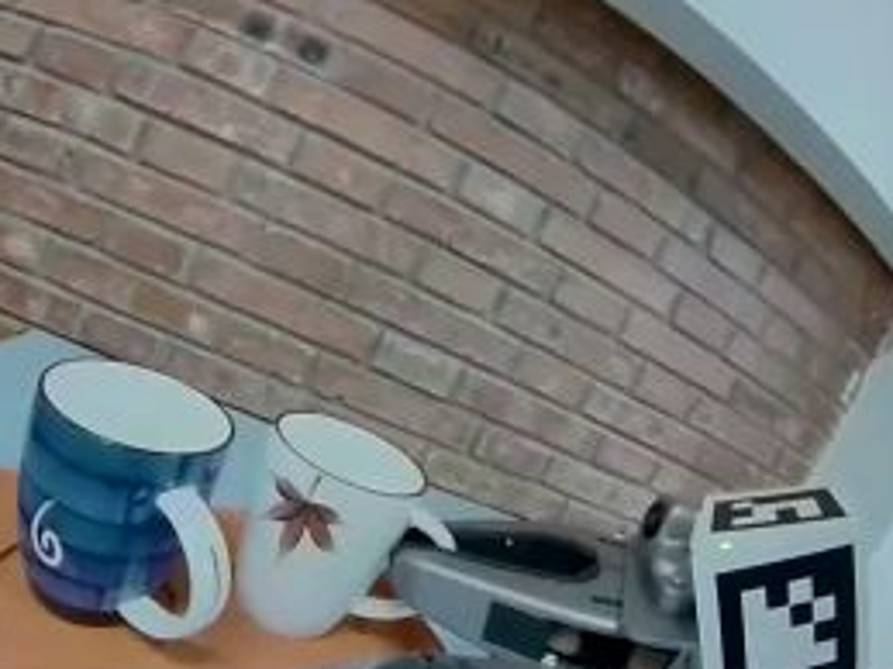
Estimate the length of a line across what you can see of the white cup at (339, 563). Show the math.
Actual size ≈ 10.0 cm
Edge pixels: (319, 635), (377, 436)
Apparent size = sqrt((377 - 319)^2 + (635 - 436)^2) = 207 px
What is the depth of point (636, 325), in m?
0.685
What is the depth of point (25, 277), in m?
0.542
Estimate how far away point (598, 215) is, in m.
0.630
